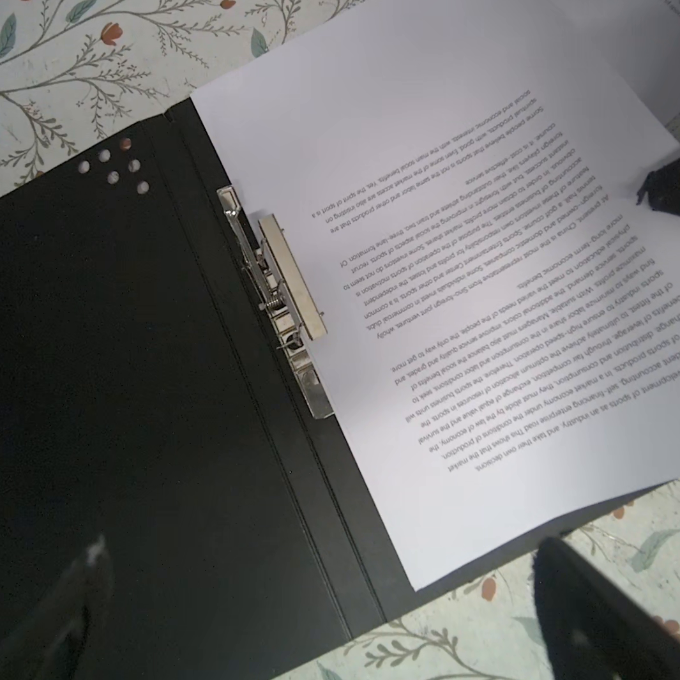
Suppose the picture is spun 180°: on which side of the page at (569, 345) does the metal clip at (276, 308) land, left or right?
right

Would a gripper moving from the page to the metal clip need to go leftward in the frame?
yes

